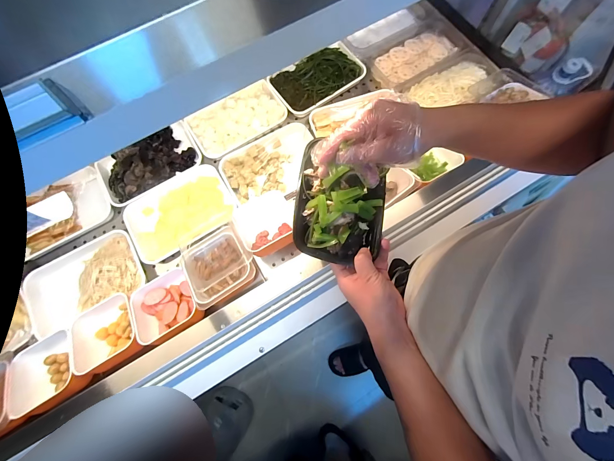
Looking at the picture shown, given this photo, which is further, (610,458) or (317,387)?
(317,387)

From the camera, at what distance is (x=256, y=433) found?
44.09 inches

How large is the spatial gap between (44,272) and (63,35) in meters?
0.690

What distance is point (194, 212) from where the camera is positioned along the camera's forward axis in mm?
796

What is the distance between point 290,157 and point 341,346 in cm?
99.2

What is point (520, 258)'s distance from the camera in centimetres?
25.0

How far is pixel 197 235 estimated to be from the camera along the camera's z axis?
2.383ft

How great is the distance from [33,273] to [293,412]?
112.9 cm

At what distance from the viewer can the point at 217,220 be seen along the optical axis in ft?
2.409

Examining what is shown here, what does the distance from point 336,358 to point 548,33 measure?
188.5cm

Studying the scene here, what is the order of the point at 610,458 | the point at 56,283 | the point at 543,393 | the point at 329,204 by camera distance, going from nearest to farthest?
the point at 610,458, the point at 543,393, the point at 329,204, the point at 56,283

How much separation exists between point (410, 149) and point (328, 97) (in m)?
0.644

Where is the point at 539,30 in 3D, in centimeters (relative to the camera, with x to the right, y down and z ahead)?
(115.0, -98.8, 132.0)

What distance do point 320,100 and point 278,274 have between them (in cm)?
55.9

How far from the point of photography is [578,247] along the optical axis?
201 mm

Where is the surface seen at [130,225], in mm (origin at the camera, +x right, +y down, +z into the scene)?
(-522, -14, 786)

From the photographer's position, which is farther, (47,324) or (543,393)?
(47,324)

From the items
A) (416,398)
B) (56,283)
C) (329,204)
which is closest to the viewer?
(416,398)

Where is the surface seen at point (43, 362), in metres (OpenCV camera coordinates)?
(-0.693, 0.346, 0.700)

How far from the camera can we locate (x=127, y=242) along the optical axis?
30.93 inches

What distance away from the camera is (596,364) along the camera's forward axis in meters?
0.168

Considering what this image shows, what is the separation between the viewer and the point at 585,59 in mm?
1113

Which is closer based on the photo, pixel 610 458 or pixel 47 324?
pixel 610 458
